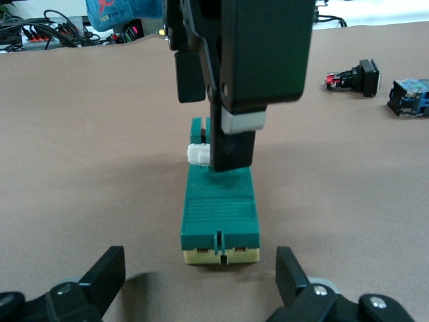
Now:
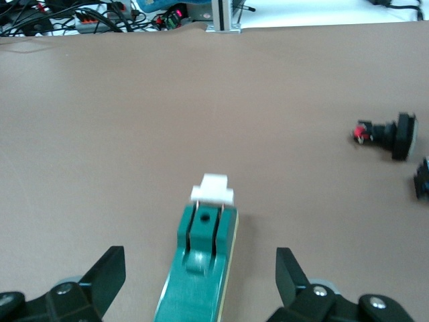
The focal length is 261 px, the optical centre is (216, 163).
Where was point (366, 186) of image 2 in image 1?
[351, 114]
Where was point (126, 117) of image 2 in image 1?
[96, 98]
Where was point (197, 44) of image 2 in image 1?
[158, 48]
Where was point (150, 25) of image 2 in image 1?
[106, 42]
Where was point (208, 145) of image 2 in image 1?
[191, 107]
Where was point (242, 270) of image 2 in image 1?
[261, 184]
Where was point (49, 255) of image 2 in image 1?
[21, 213]
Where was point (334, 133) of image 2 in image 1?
[308, 87]
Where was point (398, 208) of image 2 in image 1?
[385, 123]
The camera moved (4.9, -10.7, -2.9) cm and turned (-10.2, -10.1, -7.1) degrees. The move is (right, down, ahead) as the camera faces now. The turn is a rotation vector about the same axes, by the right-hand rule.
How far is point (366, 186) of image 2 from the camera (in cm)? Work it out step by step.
In image 1: (351, 114)
Lens distortion: small
With the camera's turn undone = (351, 114) rotated by (10.2, 10.1, 7.1) degrees = (434, 78)
Shift in y = 78 − 186 = -108 px
Pixels from centre = 78 − 163 = -85 px
Depth = (focal length × move down − pixels from centre × move ahead) ÷ shift = (261 × (-10.7) − (-85) × (-2.9)) ÷ (-108) = (-2792.7 − 246.5) ÷ (-108) = -3039.2 ÷ (-108) = 28.1 cm
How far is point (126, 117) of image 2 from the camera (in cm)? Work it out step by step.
In image 1: (96, 98)
Lens distortion: small
With the camera's turn undone = (96, 98) rotated by (10.2, 10.1, 7.1) degrees = (154, 40)
Shift in y = 40 − 117 = -77 px
Pixels from centre = 40 − 163 = -123 px
Depth = (focal length × move down − pixels from centre × move ahead) ÷ shift = (261 × (-10.7) − (-123) × (-2.9)) ÷ (-77) = (-2792.7 − 356.7) ÷ (-77) = -3149.4 ÷ (-77) = 40.9 cm
